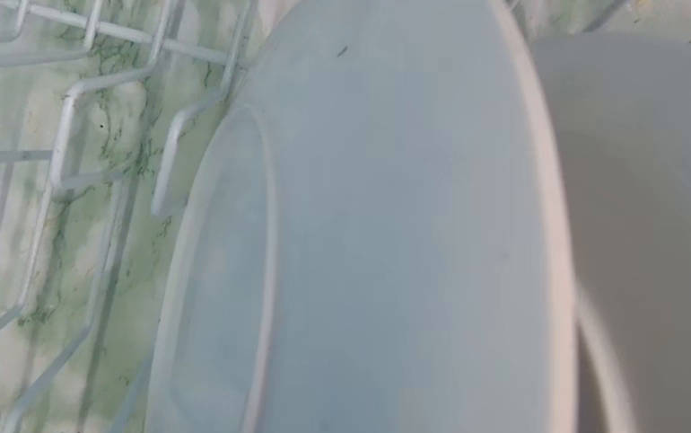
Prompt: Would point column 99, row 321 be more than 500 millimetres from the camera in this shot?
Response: No.

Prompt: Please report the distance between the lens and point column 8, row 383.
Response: Roughly 228 millimetres.

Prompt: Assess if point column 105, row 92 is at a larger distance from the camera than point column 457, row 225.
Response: Yes.

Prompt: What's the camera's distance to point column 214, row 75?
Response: Roughly 220 millimetres.

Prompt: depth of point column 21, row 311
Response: Roughly 225 millimetres.

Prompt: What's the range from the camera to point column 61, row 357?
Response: Roughly 227 millimetres.

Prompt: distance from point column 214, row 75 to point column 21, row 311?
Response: Roughly 116 millimetres.

